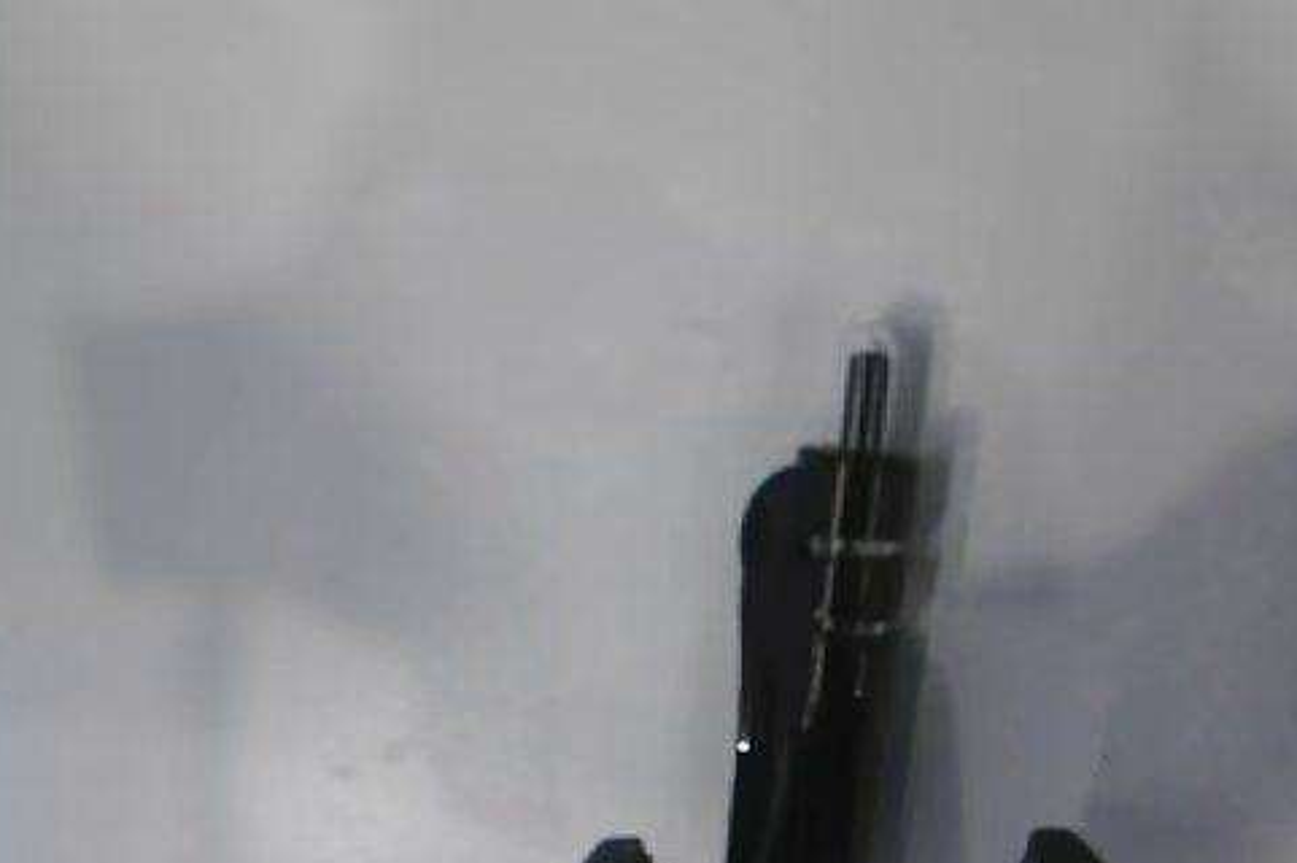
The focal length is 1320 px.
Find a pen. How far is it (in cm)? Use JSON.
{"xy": [826, 524], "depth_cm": 12.1}
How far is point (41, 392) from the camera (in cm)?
14.3
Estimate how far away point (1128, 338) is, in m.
0.123
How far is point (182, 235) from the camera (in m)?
0.137
